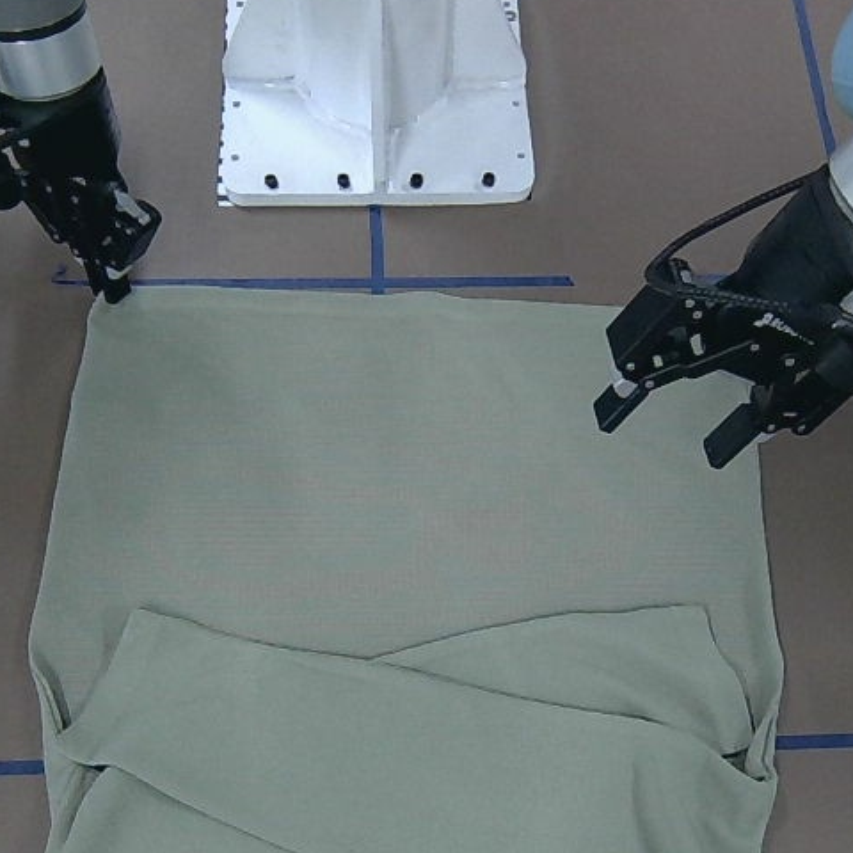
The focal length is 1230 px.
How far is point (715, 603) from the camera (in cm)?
88.8
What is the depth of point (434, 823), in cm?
80.8
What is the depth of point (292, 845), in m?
0.800
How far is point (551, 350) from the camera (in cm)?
97.3
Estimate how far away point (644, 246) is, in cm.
102.7
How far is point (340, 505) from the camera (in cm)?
91.0
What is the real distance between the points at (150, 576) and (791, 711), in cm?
46.4
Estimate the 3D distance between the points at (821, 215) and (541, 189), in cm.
49.9
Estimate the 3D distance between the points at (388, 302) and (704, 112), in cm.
35.5
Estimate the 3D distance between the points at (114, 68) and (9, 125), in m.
0.329
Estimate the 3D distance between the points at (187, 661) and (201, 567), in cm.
7.4
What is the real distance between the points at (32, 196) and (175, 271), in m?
0.127
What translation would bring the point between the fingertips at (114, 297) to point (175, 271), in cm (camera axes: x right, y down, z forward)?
4.0, -2.9, 3.1
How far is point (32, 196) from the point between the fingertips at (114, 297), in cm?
9.5
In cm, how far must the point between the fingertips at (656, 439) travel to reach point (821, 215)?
16.8
